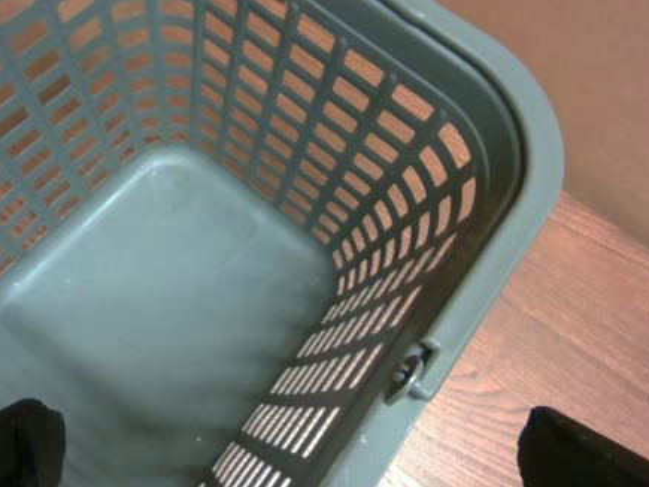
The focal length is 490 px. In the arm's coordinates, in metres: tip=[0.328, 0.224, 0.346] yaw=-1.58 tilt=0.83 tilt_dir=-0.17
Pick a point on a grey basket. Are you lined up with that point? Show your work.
Grey basket: at (509, 121)
Going straight down, the gripper lands at: (214, 436)
Offset right in the picture ~ 0.114 m
Offset up in the picture ~ 0.133 m
Picture right, in the arm's axes = (cos(yaw), sin(yaw)) = (cos(-1.58), sin(-1.58)) = (-0.009, -1.000)
Picture up, in the arm's axes = (-sin(yaw), cos(yaw)) = (1.000, -0.009)
Move = offset right * picture right + offset up * picture up = 0.114 * (-0.009, -1.000) + 0.133 * (1.000, -0.009) = (0.132, -0.115) m
Target = tip + move = (0.328, 0.224) + (0.132, -0.115) = (0.460, 0.109) m
Length of the move = sqrt(0.132**2 + (-0.115)**2) = 0.175 m
Lined up (within 0.02 m)? 0.175 >= 0.02, so no
